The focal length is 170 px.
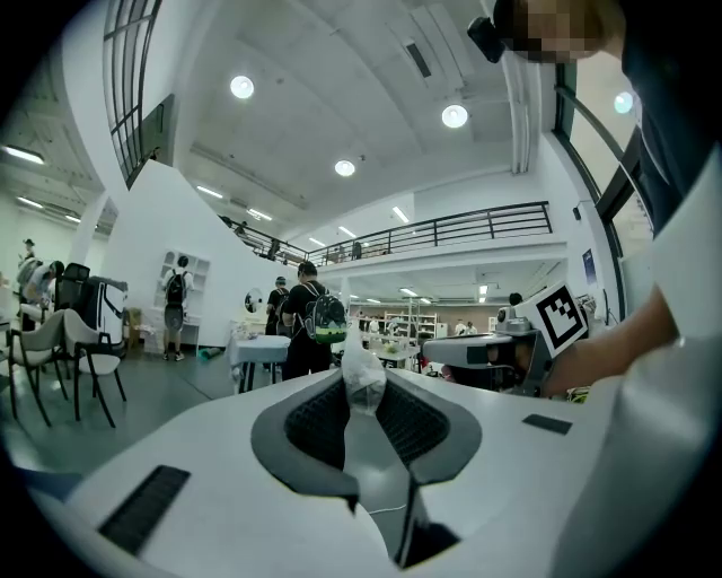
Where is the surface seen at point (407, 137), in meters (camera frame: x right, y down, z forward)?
(1.541, -4.973, 4.550)

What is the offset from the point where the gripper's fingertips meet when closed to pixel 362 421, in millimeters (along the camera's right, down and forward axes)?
(4, 1778, 1824)

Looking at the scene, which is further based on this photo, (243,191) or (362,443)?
(243,191)

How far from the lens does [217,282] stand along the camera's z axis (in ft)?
11.576

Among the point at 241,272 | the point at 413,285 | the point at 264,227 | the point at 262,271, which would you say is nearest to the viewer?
the point at 241,272

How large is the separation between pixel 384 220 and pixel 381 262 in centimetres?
427.0

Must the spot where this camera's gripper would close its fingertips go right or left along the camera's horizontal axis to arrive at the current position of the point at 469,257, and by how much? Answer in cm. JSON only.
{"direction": "right", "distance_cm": 271.8}

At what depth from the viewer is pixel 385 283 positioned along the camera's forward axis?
664.0cm

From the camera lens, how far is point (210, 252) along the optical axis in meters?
3.394

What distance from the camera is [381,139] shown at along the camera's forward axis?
15.621 ft

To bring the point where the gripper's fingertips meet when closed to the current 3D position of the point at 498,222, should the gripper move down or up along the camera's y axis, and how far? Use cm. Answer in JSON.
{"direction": "up", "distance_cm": 176.1}

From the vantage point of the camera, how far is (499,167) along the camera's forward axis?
12.201ft

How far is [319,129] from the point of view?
4.442 m

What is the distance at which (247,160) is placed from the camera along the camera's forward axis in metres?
5.332

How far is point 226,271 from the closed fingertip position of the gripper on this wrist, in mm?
5123

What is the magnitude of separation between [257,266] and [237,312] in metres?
1.492

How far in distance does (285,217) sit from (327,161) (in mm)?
4755

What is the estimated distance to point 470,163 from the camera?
166.24 inches

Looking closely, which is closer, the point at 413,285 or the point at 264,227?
the point at 413,285

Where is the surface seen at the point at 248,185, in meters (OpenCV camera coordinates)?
(-5.449, -4.819, 6.662)

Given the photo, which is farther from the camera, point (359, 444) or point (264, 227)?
point (264, 227)

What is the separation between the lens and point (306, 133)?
4.569 m

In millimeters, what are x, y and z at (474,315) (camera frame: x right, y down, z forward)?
(6379, 1710, 8585)

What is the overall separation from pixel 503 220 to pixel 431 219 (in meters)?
2.134

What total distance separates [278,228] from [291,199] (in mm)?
3227

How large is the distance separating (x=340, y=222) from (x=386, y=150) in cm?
471.8

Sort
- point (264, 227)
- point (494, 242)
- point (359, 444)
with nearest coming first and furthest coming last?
point (359, 444)
point (494, 242)
point (264, 227)
